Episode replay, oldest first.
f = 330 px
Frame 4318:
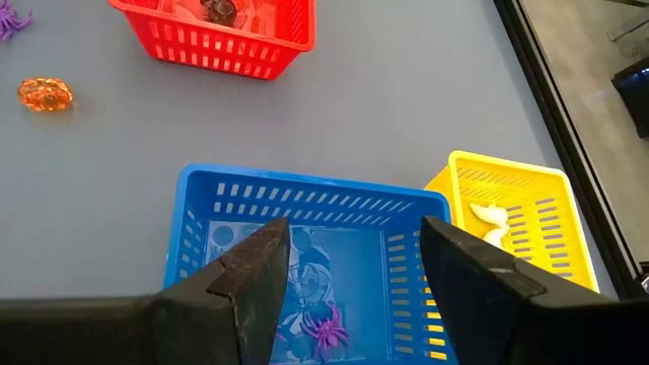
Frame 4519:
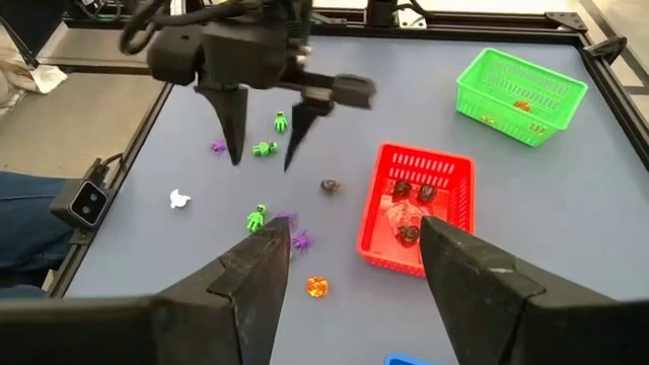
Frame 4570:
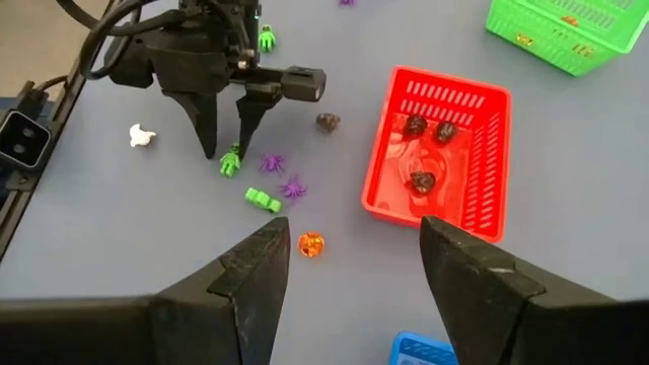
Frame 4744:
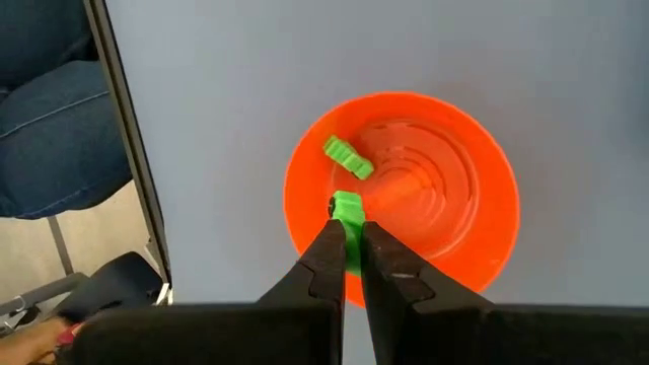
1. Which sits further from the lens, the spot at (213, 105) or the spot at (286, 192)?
the spot at (213, 105)
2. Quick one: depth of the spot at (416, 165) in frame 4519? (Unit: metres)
0.414 m
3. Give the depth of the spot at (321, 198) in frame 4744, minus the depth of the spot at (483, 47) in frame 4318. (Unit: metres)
-0.152 m
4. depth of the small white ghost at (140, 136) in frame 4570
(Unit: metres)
0.341 m
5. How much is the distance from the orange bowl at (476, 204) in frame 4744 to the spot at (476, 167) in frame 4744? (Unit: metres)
0.022 m
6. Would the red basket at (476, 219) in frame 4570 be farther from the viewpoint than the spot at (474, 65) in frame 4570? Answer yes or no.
no
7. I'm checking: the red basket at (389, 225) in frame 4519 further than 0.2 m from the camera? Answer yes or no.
yes
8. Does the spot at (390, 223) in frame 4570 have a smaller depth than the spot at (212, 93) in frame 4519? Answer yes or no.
no
